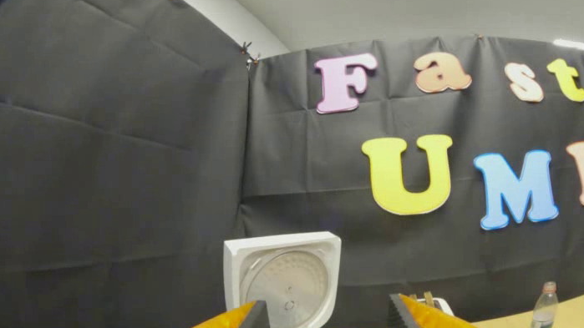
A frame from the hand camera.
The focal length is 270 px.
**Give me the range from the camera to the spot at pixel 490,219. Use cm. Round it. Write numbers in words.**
Seventy-six centimetres

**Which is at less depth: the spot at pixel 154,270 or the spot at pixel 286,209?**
The spot at pixel 154,270

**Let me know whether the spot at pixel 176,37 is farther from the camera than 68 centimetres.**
Yes

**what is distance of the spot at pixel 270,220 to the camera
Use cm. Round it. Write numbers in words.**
One hundred eight centimetres

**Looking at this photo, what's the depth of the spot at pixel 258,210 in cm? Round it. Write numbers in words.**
One hundred twelve centimetres

